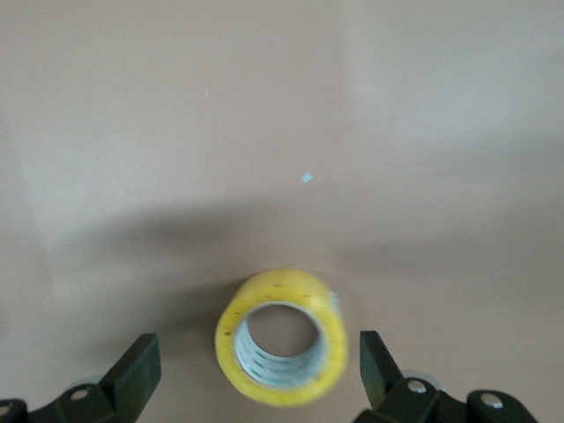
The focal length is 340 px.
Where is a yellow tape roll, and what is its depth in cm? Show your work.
Position in the image: (270, 379)
Edges: (266, 272), (293, 405)
Span in pixels = √((293 − 266)² + (405 − 272)²) = 136 px
Real span ≈ 11.8 cm
Depth = focal length × real span / span in pixels = 340 × 11.8 / 136 = 29.5 cm
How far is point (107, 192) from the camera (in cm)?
33.5
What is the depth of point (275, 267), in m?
0.333
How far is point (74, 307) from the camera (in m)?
0.353
